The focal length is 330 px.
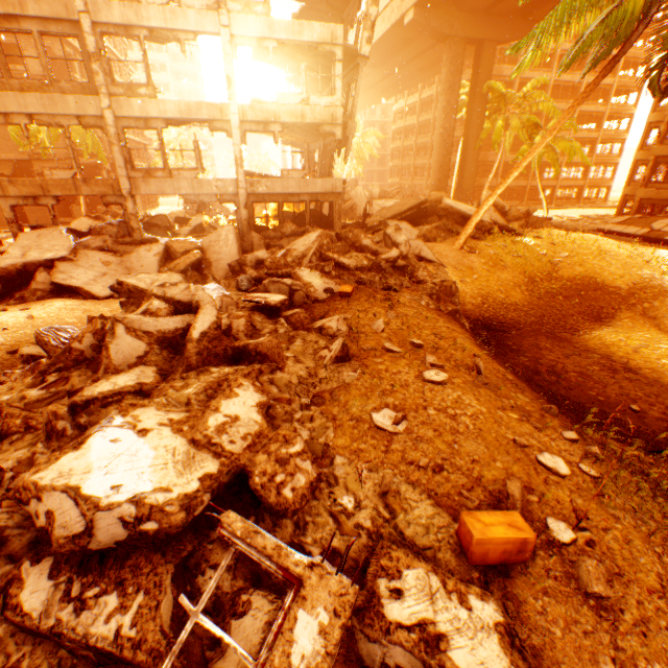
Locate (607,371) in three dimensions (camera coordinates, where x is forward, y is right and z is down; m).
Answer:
(11.31, 9.28, 1.25)

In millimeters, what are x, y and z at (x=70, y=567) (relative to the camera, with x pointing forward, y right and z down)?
(3510, -2769, 2451)

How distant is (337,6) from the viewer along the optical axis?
17688mm

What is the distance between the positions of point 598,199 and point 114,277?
210ft

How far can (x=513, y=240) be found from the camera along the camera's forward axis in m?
17.6

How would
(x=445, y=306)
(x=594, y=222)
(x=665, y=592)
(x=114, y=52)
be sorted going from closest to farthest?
1. (x=665, y=592)
2. (x=445, y=306)
3. (x=594, y=222)
4. (x=114, y=52)

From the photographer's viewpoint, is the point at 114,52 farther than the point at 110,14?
Yes

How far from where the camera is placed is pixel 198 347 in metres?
6.06

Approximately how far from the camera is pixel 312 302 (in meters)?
9.96

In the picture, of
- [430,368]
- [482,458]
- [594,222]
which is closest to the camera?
[482,458]

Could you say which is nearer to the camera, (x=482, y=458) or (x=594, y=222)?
(x=482, y=458)

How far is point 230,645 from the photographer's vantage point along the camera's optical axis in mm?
2799

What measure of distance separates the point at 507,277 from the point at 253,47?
15153mm

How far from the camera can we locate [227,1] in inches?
525

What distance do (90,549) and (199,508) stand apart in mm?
1051

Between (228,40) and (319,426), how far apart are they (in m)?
16.3

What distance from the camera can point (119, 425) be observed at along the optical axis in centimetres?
437

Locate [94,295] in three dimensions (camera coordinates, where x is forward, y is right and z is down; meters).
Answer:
(12.26, -8.79, -1.40)

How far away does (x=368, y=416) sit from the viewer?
227 inches

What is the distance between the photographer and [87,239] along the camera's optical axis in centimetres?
1511

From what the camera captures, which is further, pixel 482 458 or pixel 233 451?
pixel 482 458

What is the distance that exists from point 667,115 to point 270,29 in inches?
1166

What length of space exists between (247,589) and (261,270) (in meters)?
11.0
